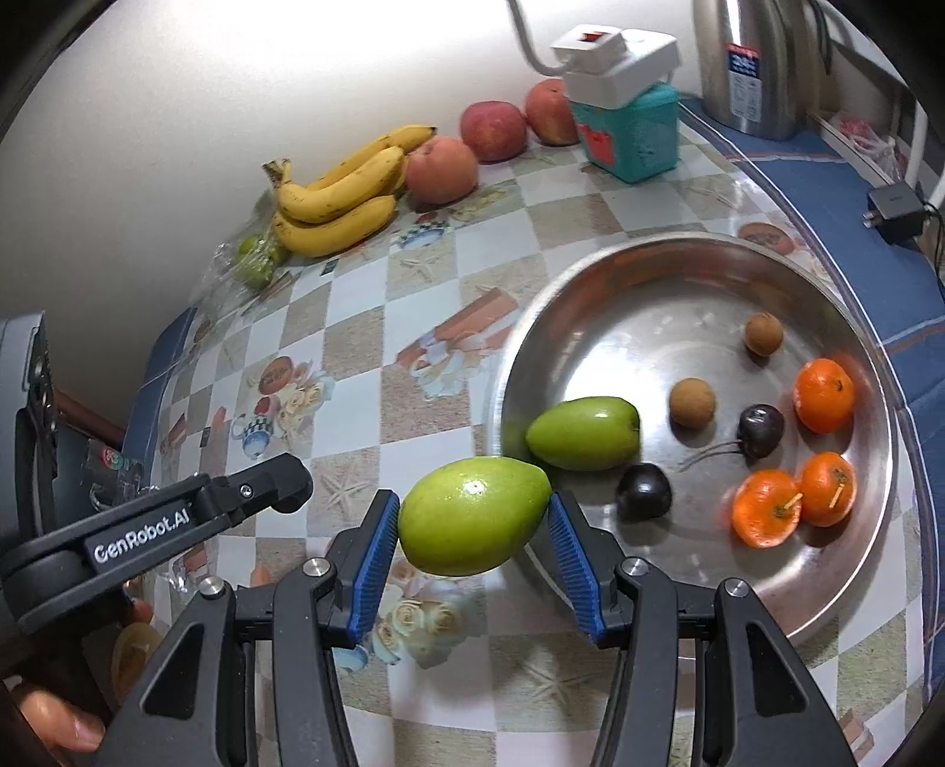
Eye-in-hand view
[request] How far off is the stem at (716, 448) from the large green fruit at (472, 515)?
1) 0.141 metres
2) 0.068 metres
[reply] 1
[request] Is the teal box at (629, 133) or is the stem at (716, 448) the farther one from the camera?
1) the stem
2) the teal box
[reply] 2
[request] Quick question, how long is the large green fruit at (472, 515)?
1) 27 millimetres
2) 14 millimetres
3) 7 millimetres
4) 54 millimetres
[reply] 4
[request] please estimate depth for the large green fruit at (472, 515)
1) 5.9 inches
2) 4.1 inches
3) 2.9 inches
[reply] 2
